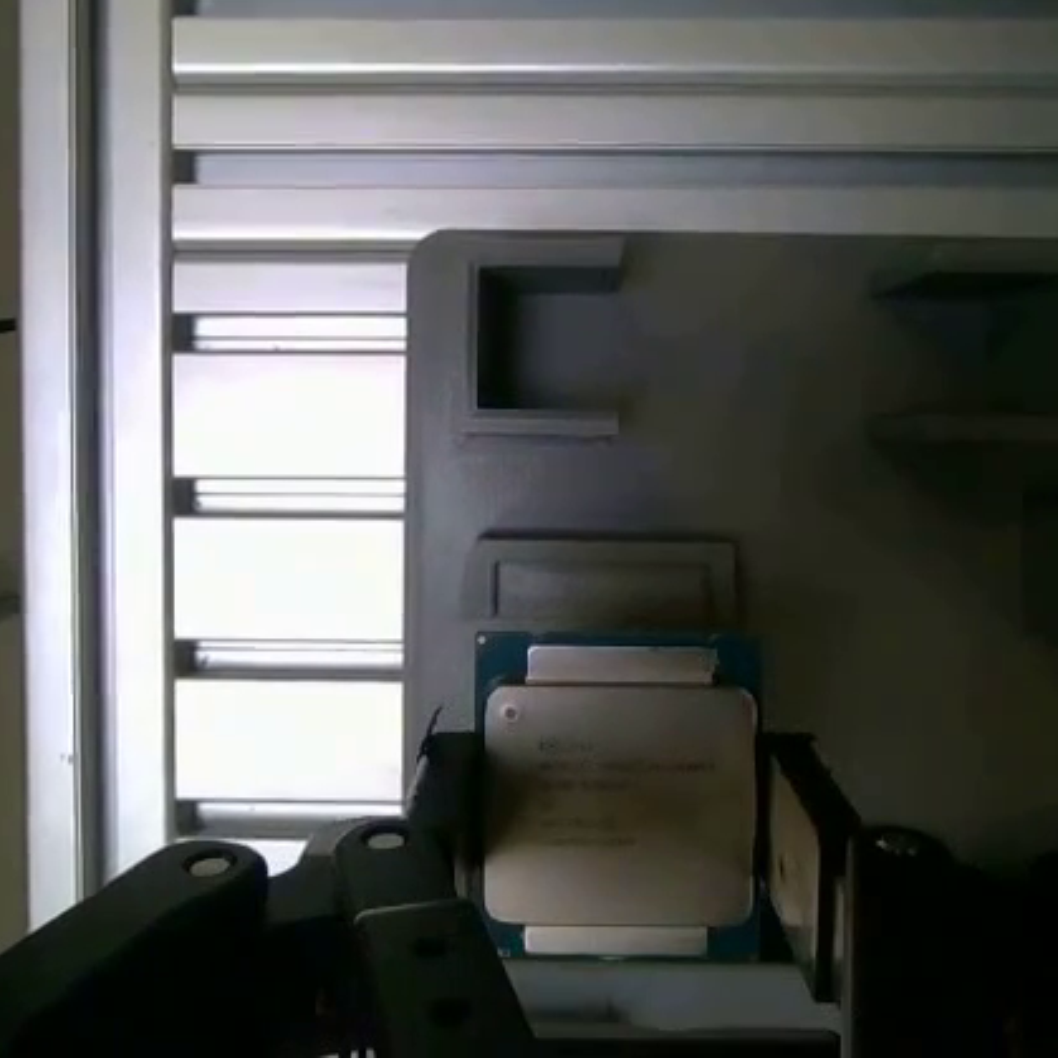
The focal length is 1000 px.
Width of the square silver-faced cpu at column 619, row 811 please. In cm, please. 4.2 cm wide.
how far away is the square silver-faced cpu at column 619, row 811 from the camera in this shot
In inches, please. About 6.0 in.
